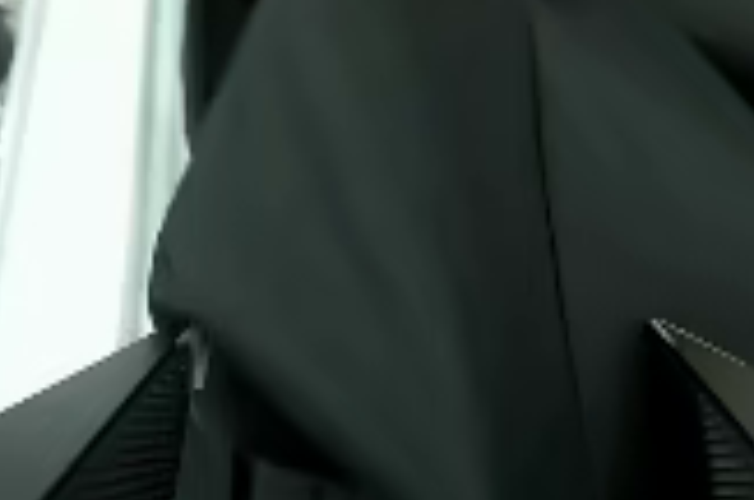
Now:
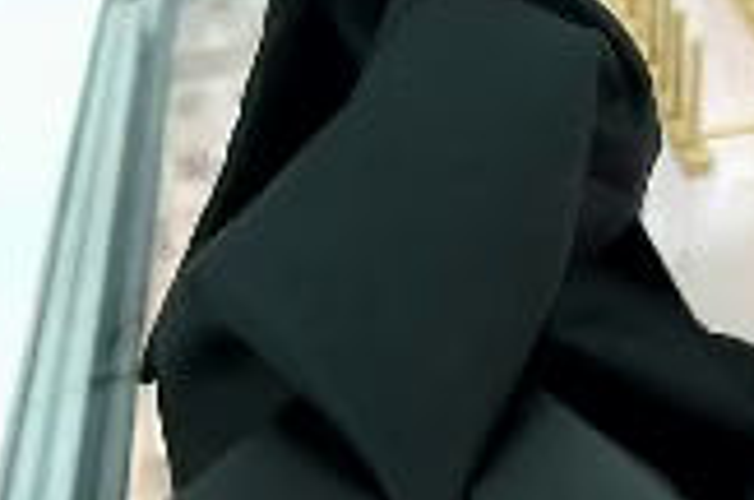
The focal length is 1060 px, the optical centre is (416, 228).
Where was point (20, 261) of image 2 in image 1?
[107, 7]
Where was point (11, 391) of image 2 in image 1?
[116, 130]
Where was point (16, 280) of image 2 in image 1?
[105, 25]
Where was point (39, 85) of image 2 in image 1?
out of view
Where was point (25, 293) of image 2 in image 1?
[116, 37]
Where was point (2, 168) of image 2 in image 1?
out of view
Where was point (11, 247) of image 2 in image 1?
out of view
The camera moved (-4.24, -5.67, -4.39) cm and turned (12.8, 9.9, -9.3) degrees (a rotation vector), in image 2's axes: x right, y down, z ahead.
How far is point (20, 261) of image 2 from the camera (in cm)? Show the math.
Match in image 1: (107, 7)
Lens distortion: small
With the camera's turn undone = (107, 7) rotated by (-12.8, -9.9, 9.3) degrees = (-69, 176)
Parallax in x = -69 - 20 = -89 px
Pixels from centre = -69 - 416 = -485 px
Depth = (focal length * move right - pixels from centre * move ahead) / parallax = (1060 * (-4.24) - (-485) * (-4.39)) / (-89) = (-4494.4 - 2129.15) / (-89) = -6623.55 / (-89) = 74.4 cm
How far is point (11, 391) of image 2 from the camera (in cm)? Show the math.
Match in image 1: (116, 130)
Lens distortion: small
With the camera's turn undone = (116, 130) rotated by (-12.8, -9.9, 9.3) degrees = (-92, 303)
Parallax in x = -92 - 11 = -103 px
Pixels from centre = -92 - 416 = -508 px
Depth = (focal length * move right - pixels from centre * move ahead) / parallax = (1060 * (-4.24) - (-508) * (-4.39)) / (-103) = (-4494.4 - 2230.12) / (-103) = -6724.52 / (-103) = 65.3 cm
